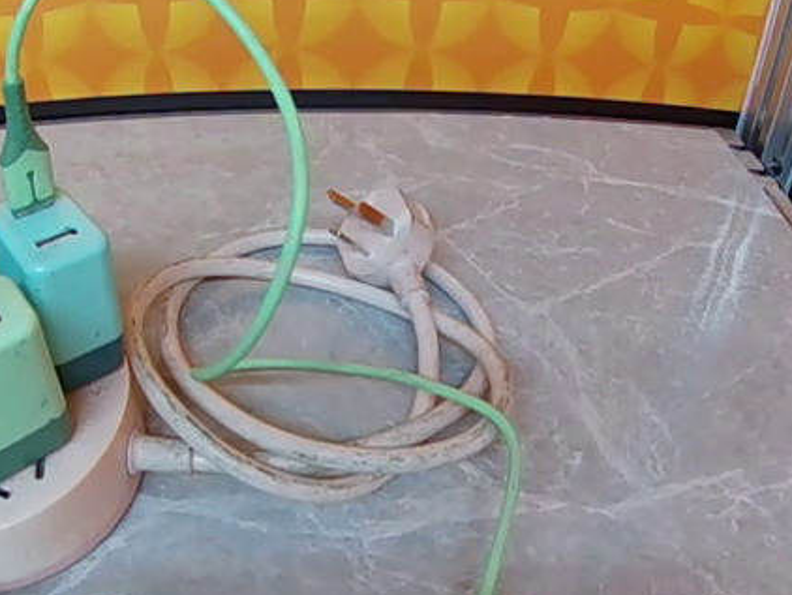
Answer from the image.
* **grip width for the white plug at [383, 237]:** 1.4 inches
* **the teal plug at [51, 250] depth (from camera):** 7.5 inches
